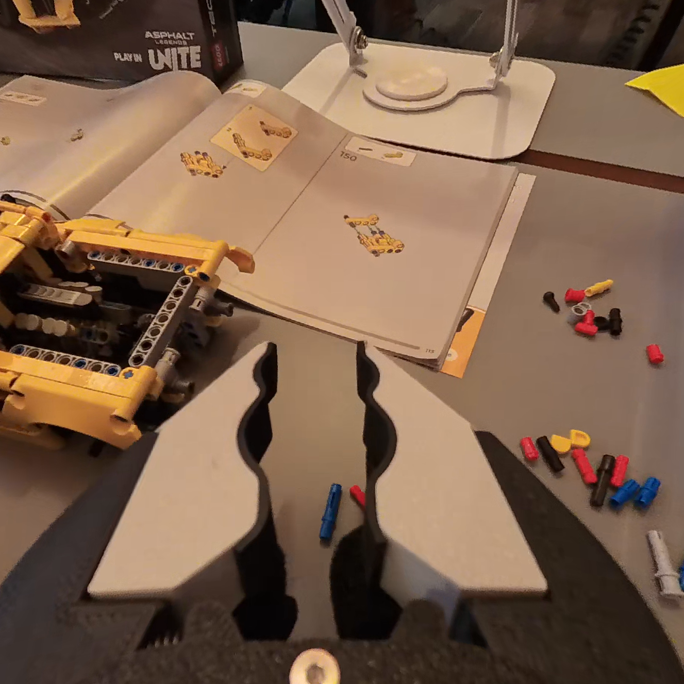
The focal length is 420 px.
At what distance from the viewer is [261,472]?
80 millimetres

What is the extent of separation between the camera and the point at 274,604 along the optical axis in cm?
15.1

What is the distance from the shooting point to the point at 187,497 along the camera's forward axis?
2.88 inches

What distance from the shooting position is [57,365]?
168mm

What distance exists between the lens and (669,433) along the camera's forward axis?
196mm

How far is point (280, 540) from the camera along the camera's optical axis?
0.166 metres

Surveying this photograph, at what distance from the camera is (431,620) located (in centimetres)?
5.4

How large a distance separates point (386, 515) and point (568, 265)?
0.806 ft

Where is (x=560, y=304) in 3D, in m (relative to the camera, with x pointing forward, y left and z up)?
(0.248, -0.122, 0.017)

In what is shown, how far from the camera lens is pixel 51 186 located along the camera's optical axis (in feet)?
0.911

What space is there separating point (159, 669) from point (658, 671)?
0.207 ft

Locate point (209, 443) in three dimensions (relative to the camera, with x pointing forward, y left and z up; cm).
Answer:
(8.7, 3.0, -2.3)

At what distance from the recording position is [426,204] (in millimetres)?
307

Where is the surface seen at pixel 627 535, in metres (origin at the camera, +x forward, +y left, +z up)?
(0.167, -0.115, -0.081)
